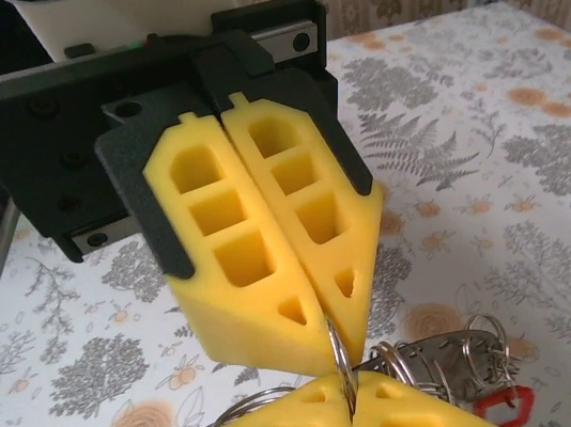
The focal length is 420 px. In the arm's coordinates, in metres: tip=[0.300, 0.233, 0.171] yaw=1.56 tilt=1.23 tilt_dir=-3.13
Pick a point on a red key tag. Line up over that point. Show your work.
Red key tag: at (511, 394)
Going straight down, the gripper lands at: (350, 395)
Offset right in the image ≈ 0.077 m
Offset up in the image ≈ 0.054 m
Image right, in the arm's axes = (cos(yaw), sin(yaw)) = (cos(1.56), sin(1.56)) = (0.011, 1.000)
Image up, in the arm's axes = (-sin(yaw), cos(yaw)) = (-1.000, 0.011)
Move = offset right · image right + offset up · image up = 0.077 · (0.011, 1.000) + 0.054 · (-1.000, 0.011) = (-0.053, 0.078) m
Target = tip + move = (0.300, 0.233) + (-0.053, 0.078) = (0.247, 0.311) m
Distance to move = √((-0.053)² + 0.078²) = 0.094 m
Lined up before moving (within 0.02 m)? 0.094 ≥ 0.02, so no
